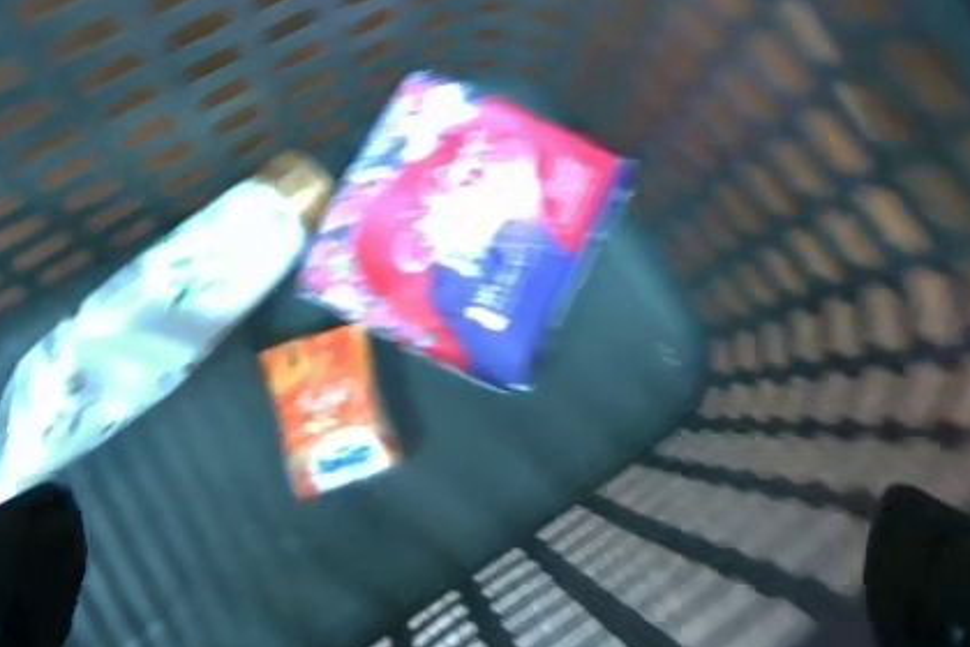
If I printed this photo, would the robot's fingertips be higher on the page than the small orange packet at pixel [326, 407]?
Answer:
No
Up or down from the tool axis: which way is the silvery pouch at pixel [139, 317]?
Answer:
Down
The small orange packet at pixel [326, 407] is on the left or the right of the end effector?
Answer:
Left
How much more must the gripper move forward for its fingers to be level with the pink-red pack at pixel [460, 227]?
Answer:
25.4 cm
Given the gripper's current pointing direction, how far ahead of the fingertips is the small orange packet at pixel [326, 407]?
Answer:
22.1 cm
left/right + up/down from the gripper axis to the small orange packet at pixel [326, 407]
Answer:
Left: 6.4 cm, then down: 14.8 cm
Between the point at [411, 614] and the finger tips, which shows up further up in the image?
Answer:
The finger tips
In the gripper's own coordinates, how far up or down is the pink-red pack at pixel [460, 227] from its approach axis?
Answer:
Down: 6.8 cm
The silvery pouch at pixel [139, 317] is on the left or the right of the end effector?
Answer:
Left
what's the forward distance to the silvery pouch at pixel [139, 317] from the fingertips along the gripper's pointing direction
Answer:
22.7 cm
